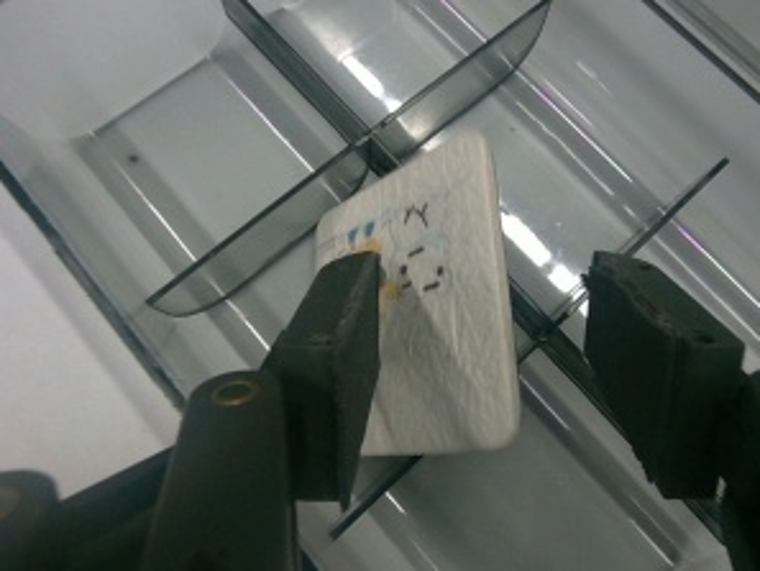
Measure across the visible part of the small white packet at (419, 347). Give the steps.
Actual size ≈ 5.7 cm
Edge pixels: (400, 169), (431, 454)
Size in the image = √((431 − 400)² + (454 − 169)²) = 287 px
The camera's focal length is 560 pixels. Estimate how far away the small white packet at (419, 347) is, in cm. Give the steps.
Depth = focal length × actual size ÷ size in the image = 560 × 5.7 ÷ 287 = 11.1 cm
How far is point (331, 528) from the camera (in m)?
0.127
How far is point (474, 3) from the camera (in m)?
0.168
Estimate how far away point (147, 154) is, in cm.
14.9
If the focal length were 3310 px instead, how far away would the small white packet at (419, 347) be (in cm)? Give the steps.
Depth = focal length × actual size ÷ size in the image = 3310 × 5.7 ÷ 287 = 65.7 cm
